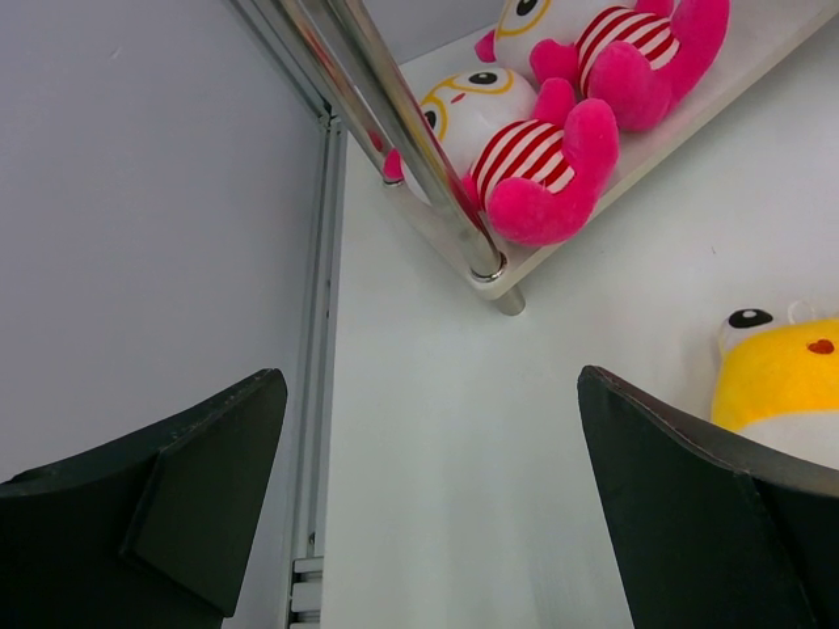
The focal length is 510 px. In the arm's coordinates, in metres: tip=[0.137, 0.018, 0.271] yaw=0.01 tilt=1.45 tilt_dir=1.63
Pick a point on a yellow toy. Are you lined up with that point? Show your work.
Yellow toy: pixel (776, 396)
Where the gripper would land, going straight down: (586, 529)
Offset right in the image ≈ 0.121 m
Offset up in the image ≈ 0.049 m
Image right, in the arm's axes = (cos(yaw), sin(yaw)) = (cos(0.01), sin(0.01)) = (1.000, 0.010)
Image up, in the arm's axes = (-sin(yaw), cos(yaw)) = (-0.010, 1.000)
Move = offset right × image right + offset up × image up = 0.121 × (1.000, 0.010) + 0.049 × (-0.010, 1.000) = (0.121, 0.050) m
New position = tip + move = (0.137, 0.018) + (0.121, 0.050) = (0.258, 0.068) m
Length of the move = √(0.121² + 0.050²) = 0.131 m
Lined up (within 0.02 m)? 0.131 ≥ 0.02, so no
